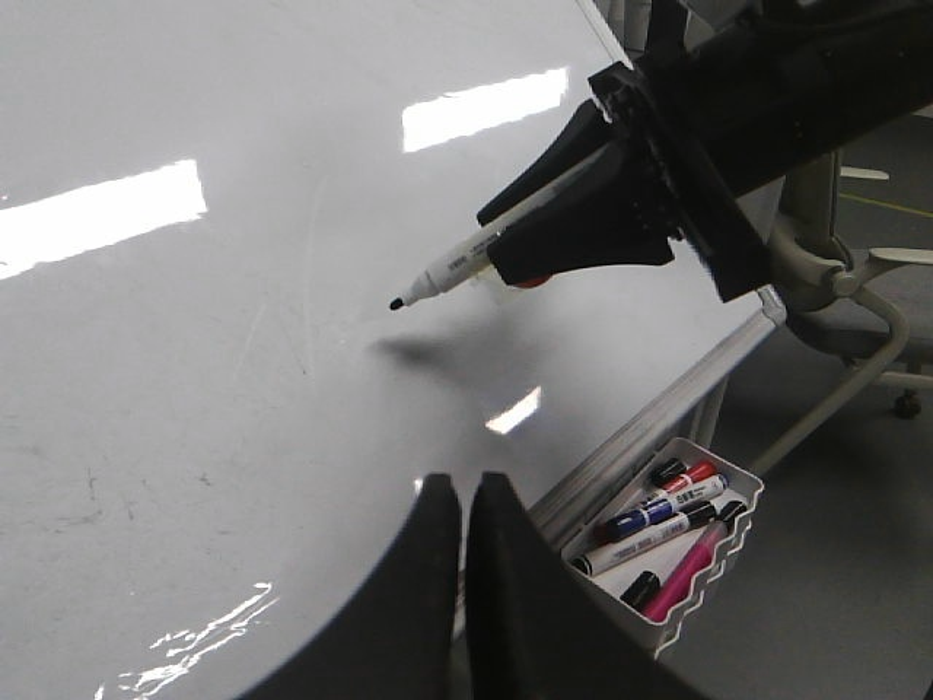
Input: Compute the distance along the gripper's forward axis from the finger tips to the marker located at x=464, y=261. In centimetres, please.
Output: 19.7 cm
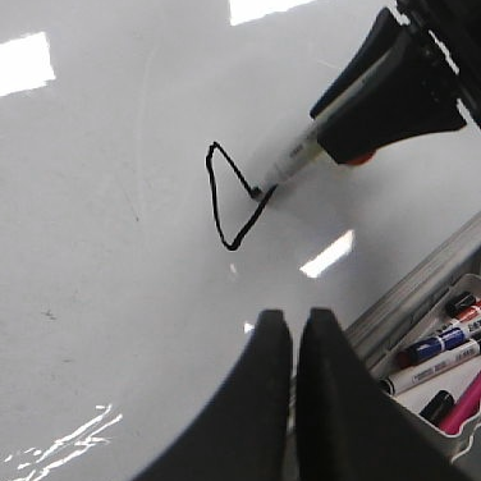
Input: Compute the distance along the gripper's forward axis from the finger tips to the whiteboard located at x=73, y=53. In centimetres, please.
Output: 21.5 cm
